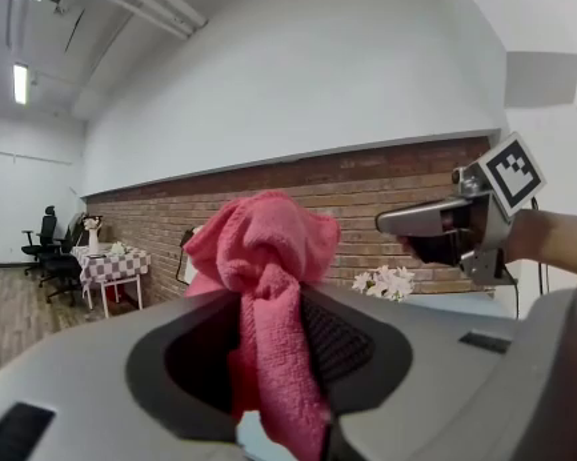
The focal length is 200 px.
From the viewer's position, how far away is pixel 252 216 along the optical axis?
10.1 cm

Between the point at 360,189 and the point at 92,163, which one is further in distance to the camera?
the point at 92,163

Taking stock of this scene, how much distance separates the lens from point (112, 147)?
176.4 centimetres

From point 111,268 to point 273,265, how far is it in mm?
1937

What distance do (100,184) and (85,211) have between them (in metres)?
1.487

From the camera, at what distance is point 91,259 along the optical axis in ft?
3.846

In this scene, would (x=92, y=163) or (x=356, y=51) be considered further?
(x=92, y=163)

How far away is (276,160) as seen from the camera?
3.255 feet

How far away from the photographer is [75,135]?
222.3 cm

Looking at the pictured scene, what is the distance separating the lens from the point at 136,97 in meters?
1.493

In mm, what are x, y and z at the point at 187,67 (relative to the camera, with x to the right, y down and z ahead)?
(-791, -1306, 1148)

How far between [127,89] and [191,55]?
1.336 metres

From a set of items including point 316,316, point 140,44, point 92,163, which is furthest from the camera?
point 92,163

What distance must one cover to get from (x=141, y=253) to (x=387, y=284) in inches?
75.87

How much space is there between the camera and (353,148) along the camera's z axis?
2.750ft

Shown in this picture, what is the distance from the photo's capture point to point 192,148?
1164 mm

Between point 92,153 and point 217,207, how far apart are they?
116.52 inches

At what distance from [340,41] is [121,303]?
10.049ft

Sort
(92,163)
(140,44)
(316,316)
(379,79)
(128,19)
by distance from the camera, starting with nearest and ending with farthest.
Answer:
1. (316,316)
2. (379,79)
3. (128,19)
4. (140,44)
5. (92,163)

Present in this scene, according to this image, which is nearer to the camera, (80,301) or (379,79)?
(379,79)

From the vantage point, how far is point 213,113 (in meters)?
1.069

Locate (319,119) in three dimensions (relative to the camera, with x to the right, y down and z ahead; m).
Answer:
(0.154, -0.502, 0.834)

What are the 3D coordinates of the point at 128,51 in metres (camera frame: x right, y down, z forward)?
(-1.811, -2.025, 1.277)
